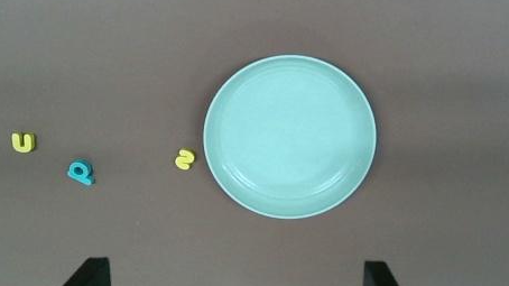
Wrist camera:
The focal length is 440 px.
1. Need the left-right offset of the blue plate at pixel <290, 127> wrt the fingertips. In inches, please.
right: 1.6 inches
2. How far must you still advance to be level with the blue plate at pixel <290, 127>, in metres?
0.355 metres
